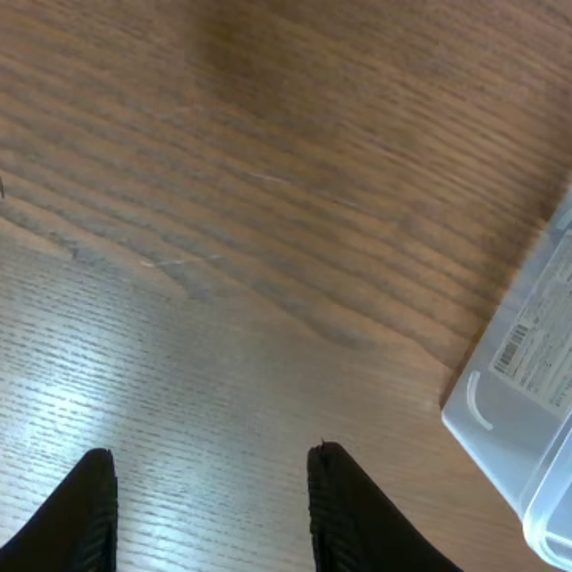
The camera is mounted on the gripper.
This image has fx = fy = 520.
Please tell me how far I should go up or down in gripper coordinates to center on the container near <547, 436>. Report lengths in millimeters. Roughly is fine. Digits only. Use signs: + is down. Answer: 77
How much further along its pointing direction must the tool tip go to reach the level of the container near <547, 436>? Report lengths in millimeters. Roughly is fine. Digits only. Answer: 94
